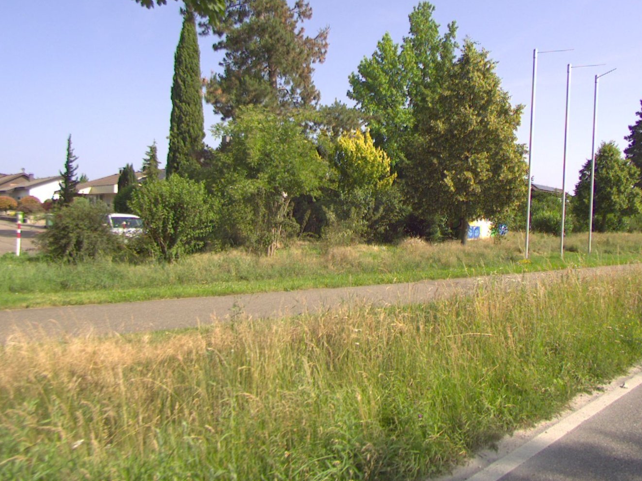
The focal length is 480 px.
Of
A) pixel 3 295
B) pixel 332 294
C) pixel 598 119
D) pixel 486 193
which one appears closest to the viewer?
pixel 3 295

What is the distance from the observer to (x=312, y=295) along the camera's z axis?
8.44 meters

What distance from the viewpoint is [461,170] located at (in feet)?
62.7

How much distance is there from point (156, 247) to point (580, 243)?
20.7 metres

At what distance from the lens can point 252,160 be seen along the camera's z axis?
13360mm

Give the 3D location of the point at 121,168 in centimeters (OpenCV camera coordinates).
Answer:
(-1427, -496, 3449)

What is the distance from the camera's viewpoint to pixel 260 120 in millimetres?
15007

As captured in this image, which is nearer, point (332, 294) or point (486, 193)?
point (332, 294)

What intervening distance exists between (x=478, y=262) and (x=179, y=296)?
1009 cm

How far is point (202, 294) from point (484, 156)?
14051 mm

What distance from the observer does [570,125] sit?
20.1 meters

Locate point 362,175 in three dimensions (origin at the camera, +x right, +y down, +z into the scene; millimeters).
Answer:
(2139, -3153, 24501)

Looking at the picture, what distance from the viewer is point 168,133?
29569 millimetres

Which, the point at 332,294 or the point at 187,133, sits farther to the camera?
the point at 187,133

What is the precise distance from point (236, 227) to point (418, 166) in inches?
330

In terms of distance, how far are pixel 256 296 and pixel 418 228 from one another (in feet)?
57.8

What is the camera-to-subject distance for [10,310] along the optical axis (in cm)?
638

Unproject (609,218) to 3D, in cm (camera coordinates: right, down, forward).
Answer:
(2407, -180, 4037)

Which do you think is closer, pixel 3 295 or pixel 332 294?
pixel 3 295

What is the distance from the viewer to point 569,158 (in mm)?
20195

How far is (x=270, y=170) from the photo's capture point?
14139 mm

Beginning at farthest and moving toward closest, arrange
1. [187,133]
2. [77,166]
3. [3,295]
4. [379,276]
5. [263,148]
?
[77,166] → [187,133] → [263,148] → [379,276] → [3,295]

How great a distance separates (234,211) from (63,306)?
39.6 feet
